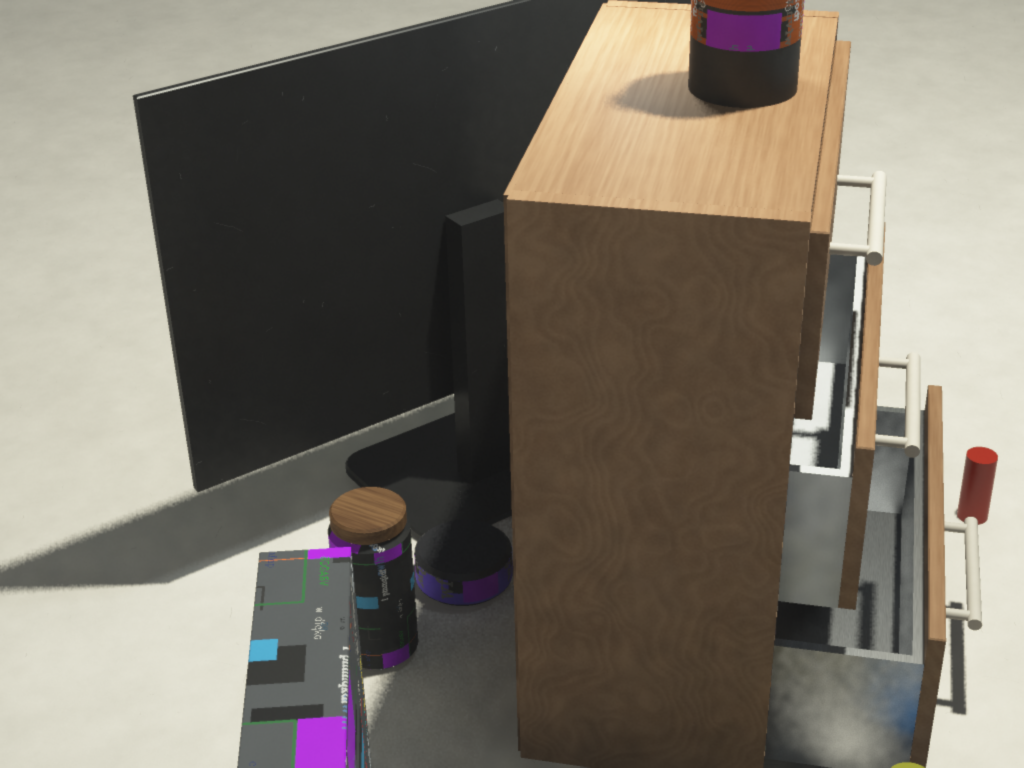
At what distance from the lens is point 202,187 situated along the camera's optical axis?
1.229 meters

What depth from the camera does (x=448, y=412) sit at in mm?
1629

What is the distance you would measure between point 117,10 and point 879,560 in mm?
1852

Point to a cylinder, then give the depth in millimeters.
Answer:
[977, 484], 1426 millimeters

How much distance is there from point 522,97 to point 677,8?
175 millimetres

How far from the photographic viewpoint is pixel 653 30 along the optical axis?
3.996 ft

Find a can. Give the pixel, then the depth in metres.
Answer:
(463, 562), 1.363 metres

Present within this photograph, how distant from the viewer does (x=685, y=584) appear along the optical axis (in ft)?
3.585

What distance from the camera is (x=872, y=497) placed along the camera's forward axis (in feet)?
4.713

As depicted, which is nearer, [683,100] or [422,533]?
[683,100]

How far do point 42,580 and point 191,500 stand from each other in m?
0.162

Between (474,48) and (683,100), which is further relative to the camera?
(474,48)

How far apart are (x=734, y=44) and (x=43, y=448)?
33.88 inches

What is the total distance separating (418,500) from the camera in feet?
4.865

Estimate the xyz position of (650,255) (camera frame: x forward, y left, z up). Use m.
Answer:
(0.966, -0.084, 0.078)

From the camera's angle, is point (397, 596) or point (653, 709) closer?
point (653, 709)

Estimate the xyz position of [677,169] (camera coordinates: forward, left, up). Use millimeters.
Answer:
(1000, -104, 135)

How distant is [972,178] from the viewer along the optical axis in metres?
2.080

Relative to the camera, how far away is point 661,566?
3.573ft
